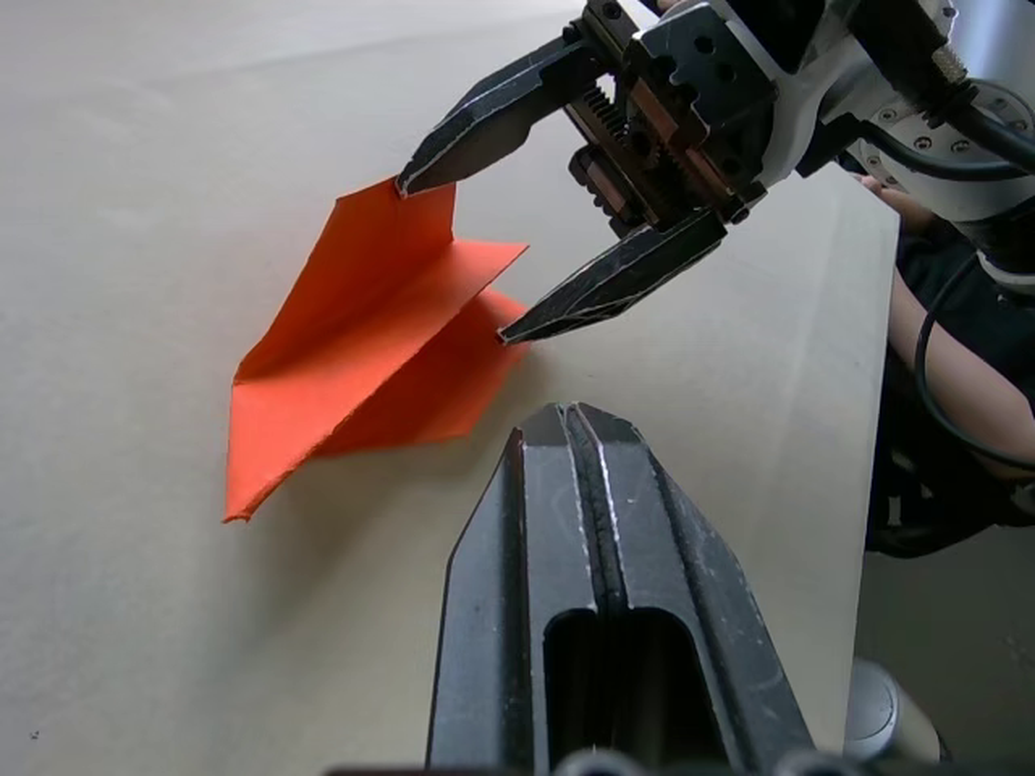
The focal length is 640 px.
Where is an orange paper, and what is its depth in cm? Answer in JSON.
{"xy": [379, 354], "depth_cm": 19.4}
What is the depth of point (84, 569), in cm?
15.2
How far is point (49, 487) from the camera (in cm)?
16.0
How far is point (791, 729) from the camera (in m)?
0.056
